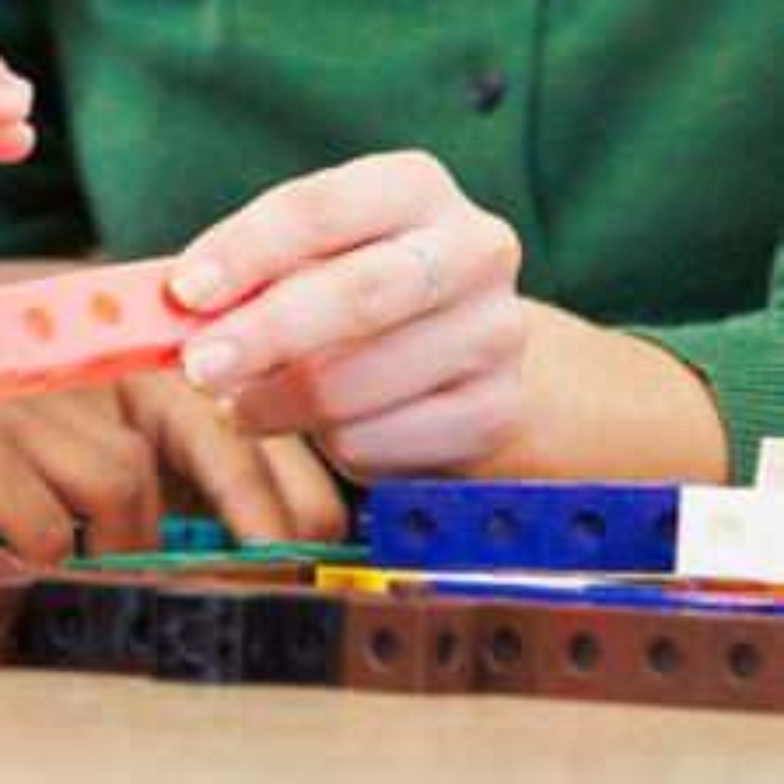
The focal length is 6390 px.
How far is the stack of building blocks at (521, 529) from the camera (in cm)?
164.9
